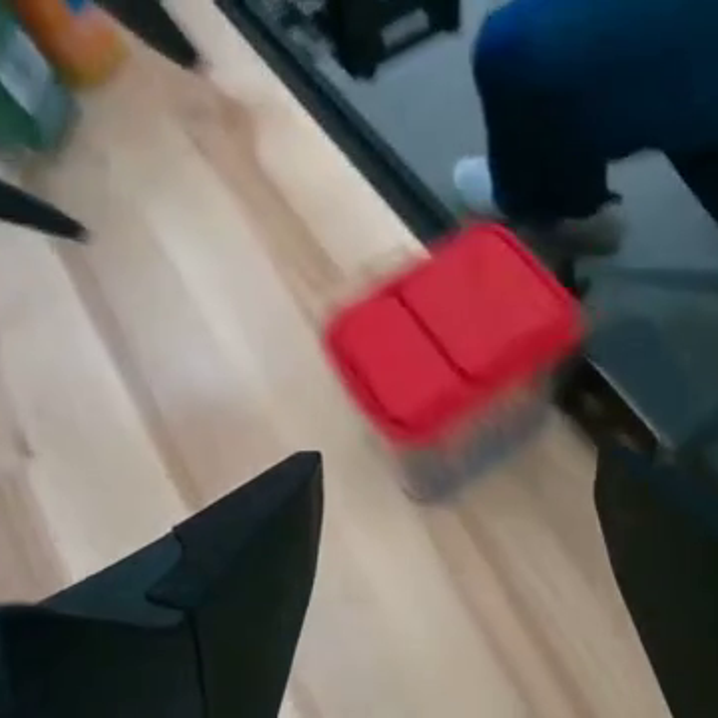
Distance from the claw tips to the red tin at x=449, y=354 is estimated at 7.0 centimetres.
